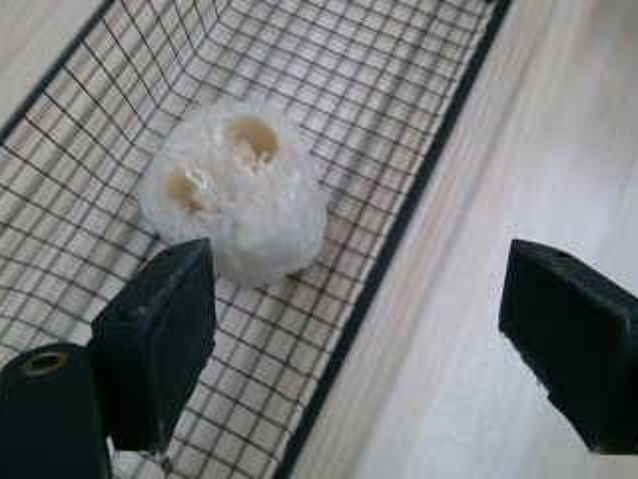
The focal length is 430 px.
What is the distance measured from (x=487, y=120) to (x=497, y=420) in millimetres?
160

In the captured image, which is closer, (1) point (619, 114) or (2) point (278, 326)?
(2) point (278, 326)

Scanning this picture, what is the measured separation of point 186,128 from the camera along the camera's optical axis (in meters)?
0.16

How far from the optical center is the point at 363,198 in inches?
9.19

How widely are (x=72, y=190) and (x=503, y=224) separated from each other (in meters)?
0.23

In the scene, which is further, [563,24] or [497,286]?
[563,24]

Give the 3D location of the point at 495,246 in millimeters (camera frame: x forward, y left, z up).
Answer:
(227, -93, -4)

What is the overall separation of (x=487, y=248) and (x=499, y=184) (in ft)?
0.12

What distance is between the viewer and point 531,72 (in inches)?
10.04

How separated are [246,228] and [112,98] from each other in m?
0.16

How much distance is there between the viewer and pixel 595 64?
0.843 ft

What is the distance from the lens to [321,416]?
20.5 centimetres

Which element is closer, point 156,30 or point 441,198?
point 441,198

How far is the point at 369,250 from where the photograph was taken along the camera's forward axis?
22.6 centimetres

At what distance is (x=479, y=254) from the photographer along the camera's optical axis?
226 mm

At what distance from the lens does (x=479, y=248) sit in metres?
0.23

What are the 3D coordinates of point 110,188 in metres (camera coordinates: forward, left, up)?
(0.233, 0.112, 0.027)

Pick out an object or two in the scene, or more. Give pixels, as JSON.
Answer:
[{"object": "basket mesh", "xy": [68, 170]}]
